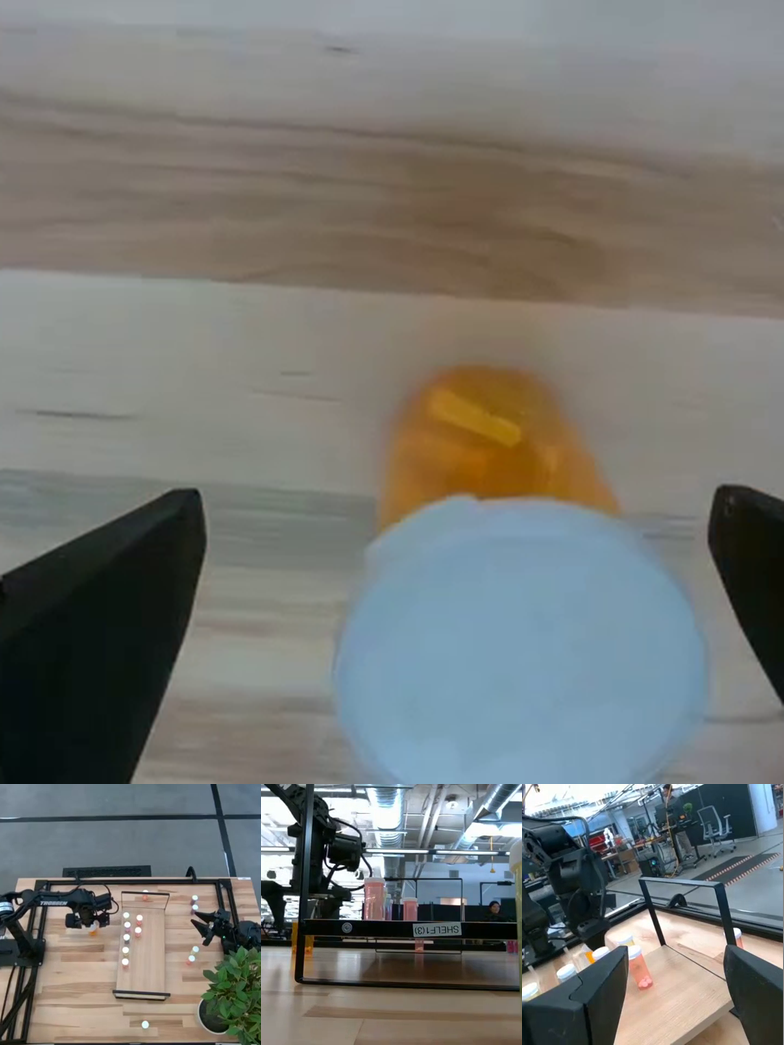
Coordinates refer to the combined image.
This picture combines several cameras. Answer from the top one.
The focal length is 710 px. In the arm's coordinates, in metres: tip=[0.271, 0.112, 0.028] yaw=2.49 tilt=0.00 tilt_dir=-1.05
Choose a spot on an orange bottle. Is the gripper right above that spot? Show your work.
Orange bottle: at (505, 589)
Going straight down, the gripper lands at: (457, 521)
Gap right in the picture: about 0.004 m
Gap up in the picture: about 0.004 m
Picture right, in the arm's axes = (cos(yaw), sin(yaw)) = (cos(2.49), sin(2.49)) = (-0.795, 0.606)
Picture up, in the arm's axes = (-sin(yaw), cos(yaw)) = (-0.606, -0.795)
Move = gap right * picture right + gap up * picture up = 0.004 * (-0.795, 0.606) + 0.004 * (-0.606, -0.795) = (-0.006, -0.001) m
Target = tip + move = (0.271, 0.112) + (-0.006, -0.001) = (0.265, 0.111) m
Distance to move = sqrt((-0.006)^2 + (-0.001)^2) = 0.006 m
Lined up (within 0.02 m)? 0.006 < 0.02, so yes
